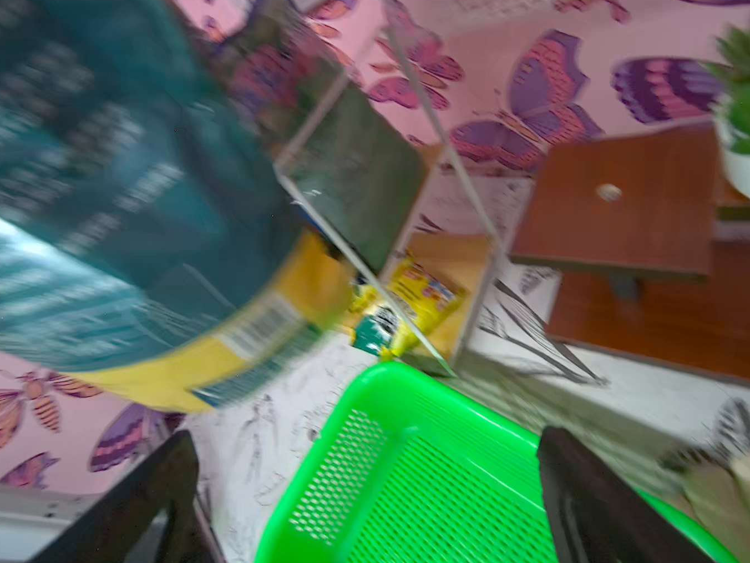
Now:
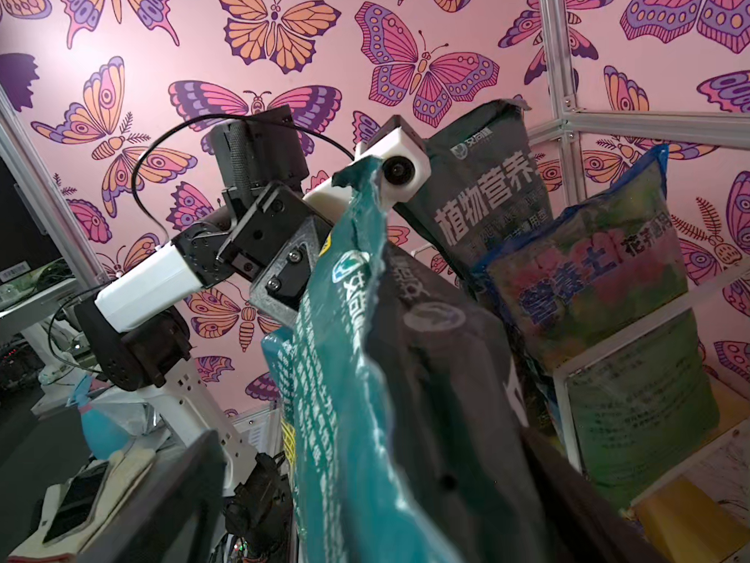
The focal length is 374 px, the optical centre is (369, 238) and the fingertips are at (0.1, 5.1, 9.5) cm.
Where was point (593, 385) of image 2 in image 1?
[309, 169]
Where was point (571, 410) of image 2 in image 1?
[305, 198]
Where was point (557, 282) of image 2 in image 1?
[243, 107]
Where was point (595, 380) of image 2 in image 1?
[308, 165]
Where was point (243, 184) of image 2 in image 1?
out of view
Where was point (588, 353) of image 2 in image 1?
[289, 146]
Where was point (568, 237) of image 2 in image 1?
[227, 65]
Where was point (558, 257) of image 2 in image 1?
[232, 86]
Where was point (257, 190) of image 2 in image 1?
out of view
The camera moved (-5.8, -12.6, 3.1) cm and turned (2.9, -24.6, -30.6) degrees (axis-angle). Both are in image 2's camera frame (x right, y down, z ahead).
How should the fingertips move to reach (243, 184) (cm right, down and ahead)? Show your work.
In image 1: out of view, so can't triangulate
Depth by eye ≈ 29.2 cm
Right of the camera ≈ -9.8 cm
Down from the camera ≈ -3.9 cm
Offset = (right, down, depth) - fingertips = (-9.8, -3.9, 29.2) - (0.1, 5.1, 9.5) = (-9.9, -9.0, 19.7) cm
Between the fingers? no
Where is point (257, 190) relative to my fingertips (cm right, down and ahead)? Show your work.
In image 1: out of view, so can't triangulate
Depth by eye ≈ 29.0 cm
Right of the camera ≈ -8.6 cm
Down from the camera ≈ -3.5 cm
Offset = (right, down, depth) - fingertips = (-8.6, -3.5, 29.0) - (0.1, 5.1, 9.5) = (-8.7, -8.6, 19.5) cm
Between the fingers? no
